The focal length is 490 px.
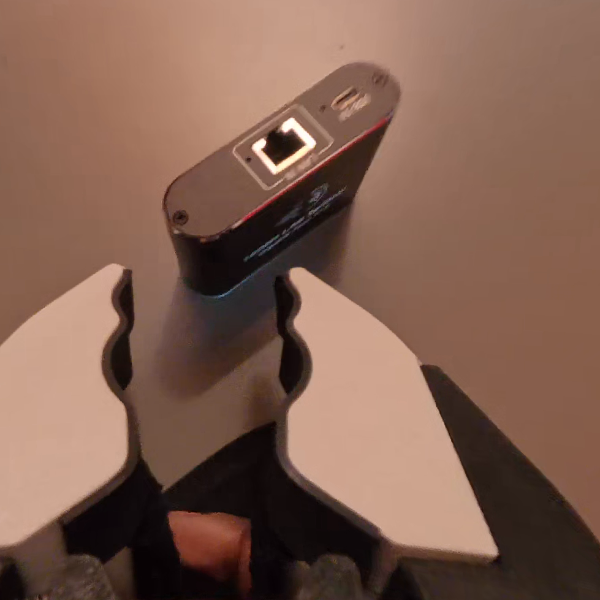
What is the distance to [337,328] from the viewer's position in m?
0.106

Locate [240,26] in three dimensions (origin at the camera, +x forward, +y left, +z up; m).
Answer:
(0.205, 0.026, 0.114)

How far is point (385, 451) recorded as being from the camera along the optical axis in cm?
7.9

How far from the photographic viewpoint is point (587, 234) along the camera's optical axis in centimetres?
20.6

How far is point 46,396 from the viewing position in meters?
0.077

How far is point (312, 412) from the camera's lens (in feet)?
0.276

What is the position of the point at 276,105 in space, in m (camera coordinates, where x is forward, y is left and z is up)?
(0.199, 0.011, 0.077)

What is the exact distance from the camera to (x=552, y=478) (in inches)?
7.15

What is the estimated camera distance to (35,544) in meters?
0.057

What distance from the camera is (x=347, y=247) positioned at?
18.9 centimetres

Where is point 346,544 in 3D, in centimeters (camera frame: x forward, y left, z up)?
(6.8, -0.5, -3.3)

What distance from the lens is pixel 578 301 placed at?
0.652ft
